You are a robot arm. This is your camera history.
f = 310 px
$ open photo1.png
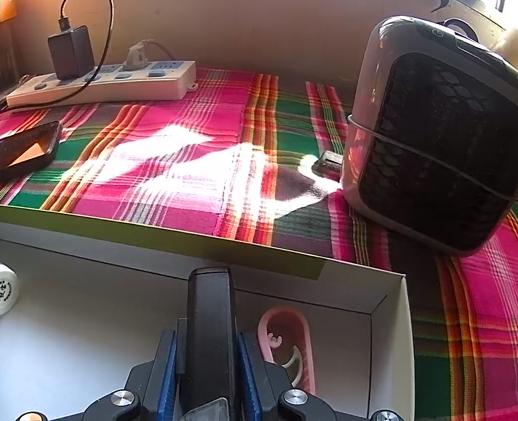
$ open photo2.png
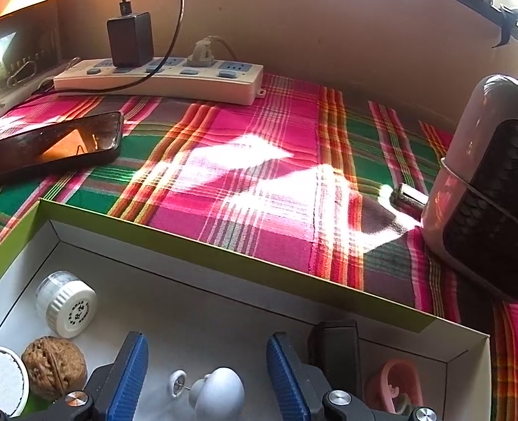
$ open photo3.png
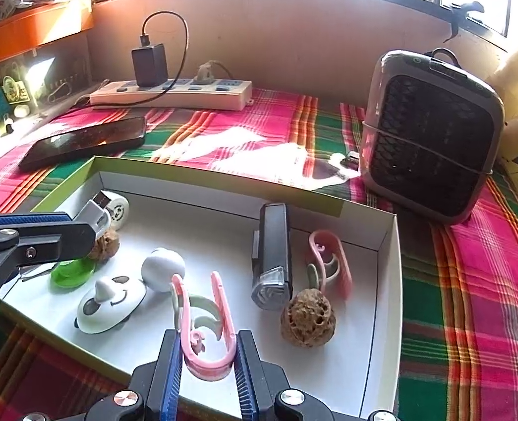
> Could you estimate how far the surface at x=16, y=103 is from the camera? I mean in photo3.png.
465 millimeters from the camera.
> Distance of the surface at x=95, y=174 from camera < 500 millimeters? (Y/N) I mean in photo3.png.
Y.
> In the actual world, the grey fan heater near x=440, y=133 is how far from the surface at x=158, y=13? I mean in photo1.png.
The distance is about 423 millimeters.
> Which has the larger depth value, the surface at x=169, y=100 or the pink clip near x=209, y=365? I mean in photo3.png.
The surface at x=169, y=100, I'd say.
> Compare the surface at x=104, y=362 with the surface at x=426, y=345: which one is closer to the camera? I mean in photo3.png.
The surface at x=104, y=362 is nearer.
